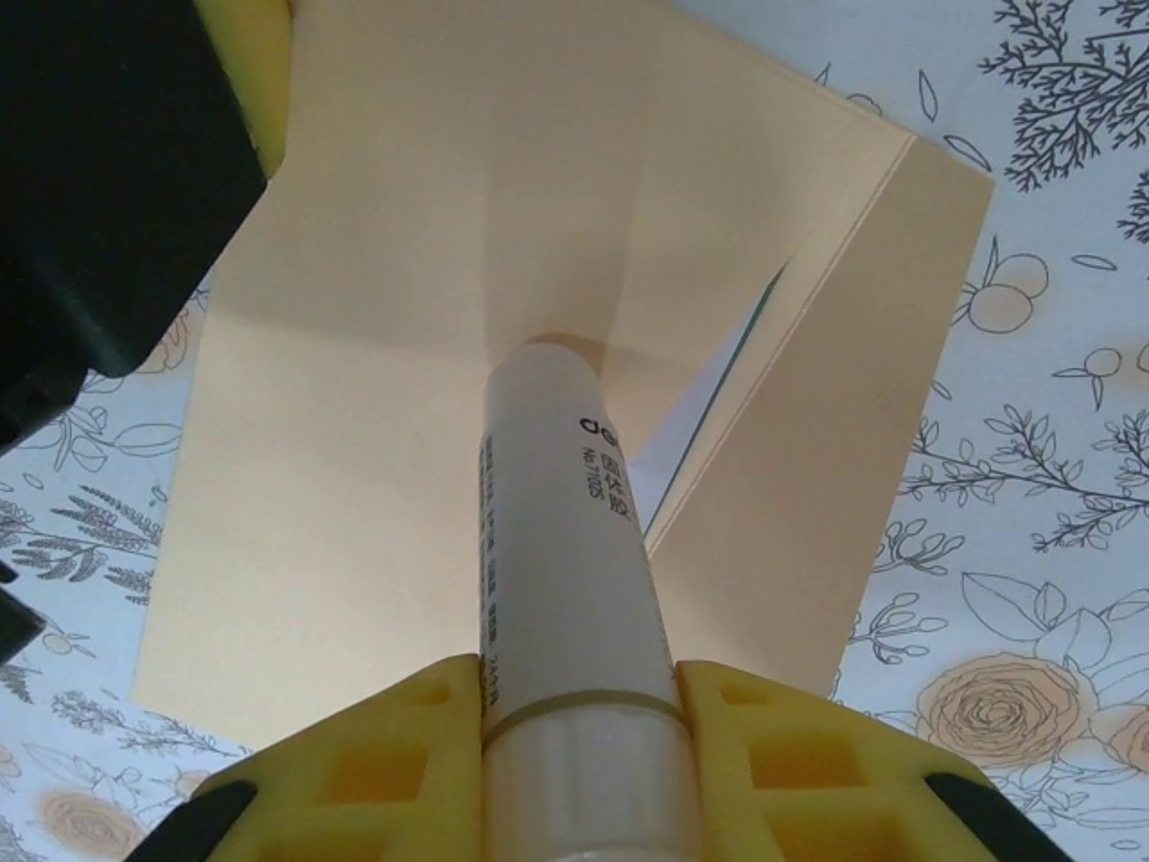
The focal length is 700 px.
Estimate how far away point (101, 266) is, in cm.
8.6
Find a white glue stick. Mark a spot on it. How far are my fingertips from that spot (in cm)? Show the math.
Where the fingertips would meet: at (588, 697), depth ≈ 9.3 cm
White glue stick: at (587, 758), depth ≈ 6.9 cm
Ahead = object depth - fingertip depth = 6.9 - 9.3 = -2.4 cm
Right of the fingertips ≈ 0.0 cm
Down from the fingertips ≈ -0.3 cm
Distance = √(ahead² + right² + down²) = √((-2.4)² + 0.0² + (-0.3)²) = 2.4 cm
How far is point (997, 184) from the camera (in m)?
0.118
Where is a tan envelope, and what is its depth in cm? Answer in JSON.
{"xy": [508, 171], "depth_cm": 12.6}
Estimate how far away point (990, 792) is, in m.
0.061
